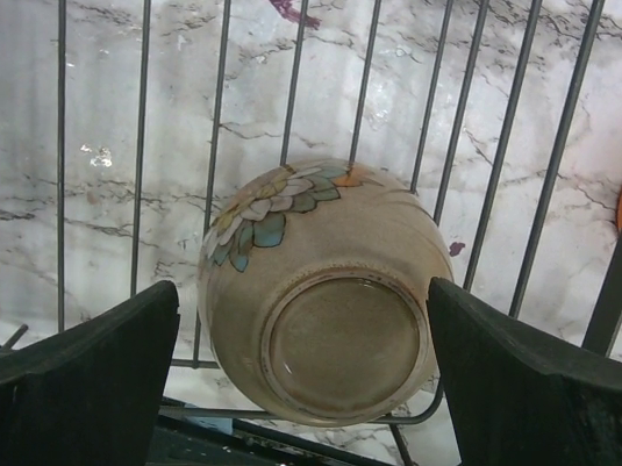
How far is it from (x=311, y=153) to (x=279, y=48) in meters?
0.050

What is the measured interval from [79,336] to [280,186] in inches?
3.76

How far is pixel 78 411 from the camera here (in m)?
0.088

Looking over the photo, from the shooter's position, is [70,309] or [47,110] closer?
[47,110]

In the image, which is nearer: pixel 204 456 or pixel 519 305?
pixel 519 305

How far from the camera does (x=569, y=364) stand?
0.076m

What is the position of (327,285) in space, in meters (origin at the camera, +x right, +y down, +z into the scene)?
(0.005, 0.017, 0.150)

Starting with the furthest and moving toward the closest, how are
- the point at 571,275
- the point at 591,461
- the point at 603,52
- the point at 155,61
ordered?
the point at 571,275, the point at 603,52, the point at 155,61, the point at 591,461

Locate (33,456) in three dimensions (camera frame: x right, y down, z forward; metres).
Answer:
(-0.045, 0.036, 0.075)

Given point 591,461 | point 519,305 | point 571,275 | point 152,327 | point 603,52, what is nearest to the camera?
point 591,461

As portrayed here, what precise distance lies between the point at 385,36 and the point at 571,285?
17.7cm

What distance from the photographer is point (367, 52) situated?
0.697ft

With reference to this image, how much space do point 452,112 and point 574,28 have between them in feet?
0.240

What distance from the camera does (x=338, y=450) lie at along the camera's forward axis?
10.81 inches

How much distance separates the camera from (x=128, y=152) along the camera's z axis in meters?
0.213

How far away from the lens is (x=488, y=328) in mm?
97

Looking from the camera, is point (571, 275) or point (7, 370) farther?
point (571, 275)

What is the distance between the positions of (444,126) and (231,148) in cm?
10.6

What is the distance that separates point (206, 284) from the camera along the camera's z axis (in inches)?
6.89

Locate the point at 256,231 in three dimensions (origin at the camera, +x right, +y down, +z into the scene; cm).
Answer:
(-1.9, 0.0, 16.2)

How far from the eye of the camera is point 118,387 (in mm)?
104

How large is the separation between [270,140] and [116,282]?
0.105 m

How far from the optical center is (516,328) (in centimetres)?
9.7
